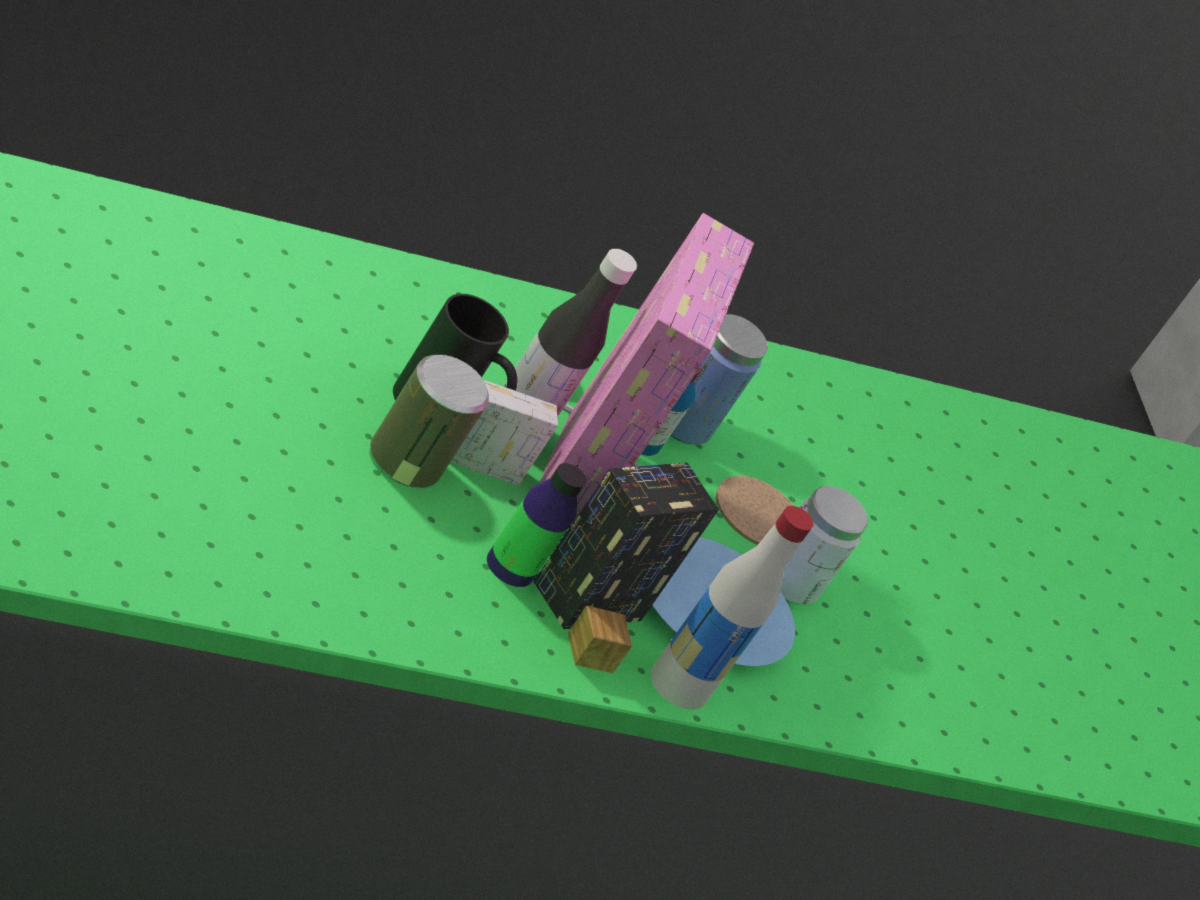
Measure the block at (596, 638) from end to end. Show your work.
Physical size ≈ 6.2 cm
Edge pixels: (568, 632), (630, 647)
Size in pixels = √((630 − 568)² + (647 − 632)²) = 64 px
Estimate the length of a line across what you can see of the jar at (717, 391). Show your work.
Physical size ≈ 13.4 cm
Edge pixels: (693, 443), (751, 323)
Size in pixels = √((751 − 693)² + (443 − 323)²) = 133 px
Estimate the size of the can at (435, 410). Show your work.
Physical size ≈ 12.8 cm
Edge pixels: (392, 479), (465, 363)
Size in pixels = √((465 − 392)² + (479 − 363)²) = 137 px
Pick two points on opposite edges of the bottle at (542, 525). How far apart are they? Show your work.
Physical size ≈ 4.8 cm
Edge pixels: (517, 509), (561, 538)
Size in pixels = √((561 − 517)² + (538 − 509)²) = 53 px
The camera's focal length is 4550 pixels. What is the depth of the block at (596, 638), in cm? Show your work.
Distance from the camera = focal length × physical size / size in pixels = 4550 × 6.2 / 64 = 440.8 cm
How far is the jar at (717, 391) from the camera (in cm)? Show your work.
Distance from the camera = focal length × physical size / size in pixels = 4550 × 13.4 / 133 = 458.4 cm
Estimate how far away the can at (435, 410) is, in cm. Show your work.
Distance from the camera = focal length × physical size / size in pixels = 4550 × 12.8 / 137 = 425.1 cm
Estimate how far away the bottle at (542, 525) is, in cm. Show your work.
Distance from the camera = focal length × physical size / size in pixels = 4550 × 4.8 / 53 = 412.1 cm
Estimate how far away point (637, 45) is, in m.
6.159
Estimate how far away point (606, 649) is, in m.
4.159
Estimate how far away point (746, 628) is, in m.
4.135
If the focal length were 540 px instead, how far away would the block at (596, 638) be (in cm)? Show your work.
Distance from the camera = focal length × physical size / size in pixels = 540 × 6.2 / 64 = 52.3 cm
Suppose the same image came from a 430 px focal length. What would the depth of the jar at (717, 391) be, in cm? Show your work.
Distance from the camera = focal length × physical size / size in pixels = 430 × 13.4 / 133 = 43.3 cm
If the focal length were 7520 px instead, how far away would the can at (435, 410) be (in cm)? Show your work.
Distance from the camera = focal length × physical size / size in pixels = 7520 × 12.8 / 137 = 702.6 cm
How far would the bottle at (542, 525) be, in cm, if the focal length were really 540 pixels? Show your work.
Distance from the camera = focal length × physical size / size in pixels = 540 × 4.8 / 53 = 48.9 cm
